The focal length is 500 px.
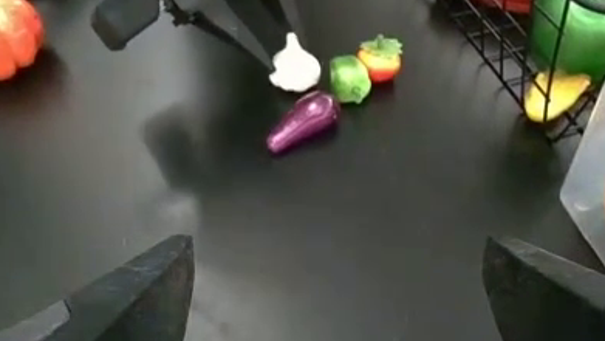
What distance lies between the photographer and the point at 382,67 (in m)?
0.365

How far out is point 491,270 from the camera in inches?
4.11

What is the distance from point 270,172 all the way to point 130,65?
168 mm

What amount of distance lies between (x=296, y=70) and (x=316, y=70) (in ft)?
0.058

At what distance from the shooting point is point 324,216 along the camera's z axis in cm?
31.8

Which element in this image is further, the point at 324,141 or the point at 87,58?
the point at 87,58

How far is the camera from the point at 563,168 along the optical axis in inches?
13.02

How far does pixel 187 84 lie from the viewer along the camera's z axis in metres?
0.399

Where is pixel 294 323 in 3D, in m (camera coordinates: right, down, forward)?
(-0.004, 0.084, 0.277)

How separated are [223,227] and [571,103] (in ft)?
0.806

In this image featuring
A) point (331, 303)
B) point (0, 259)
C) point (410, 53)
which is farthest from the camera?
point (410, 53)

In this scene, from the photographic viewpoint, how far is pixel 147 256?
0.093m

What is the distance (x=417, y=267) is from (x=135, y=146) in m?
0.212

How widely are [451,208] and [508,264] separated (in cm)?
22.7

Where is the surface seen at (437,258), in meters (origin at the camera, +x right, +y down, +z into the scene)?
(0.079, 0.051, 0.296)

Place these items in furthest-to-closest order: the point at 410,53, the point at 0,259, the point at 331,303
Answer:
1. the point at 410,53
2. the point at 0,259
3. the point at 331,303

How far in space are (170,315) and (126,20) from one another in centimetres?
25.3

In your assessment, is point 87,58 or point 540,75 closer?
point 540,75

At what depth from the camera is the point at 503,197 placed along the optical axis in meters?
0.319

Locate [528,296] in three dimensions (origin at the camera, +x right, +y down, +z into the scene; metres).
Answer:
(0.040, 0.022, 0.089)

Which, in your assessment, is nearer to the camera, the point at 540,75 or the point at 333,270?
the point at 333,270

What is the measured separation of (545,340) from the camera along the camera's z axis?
85 mm

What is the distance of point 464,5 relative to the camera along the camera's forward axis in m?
0.441
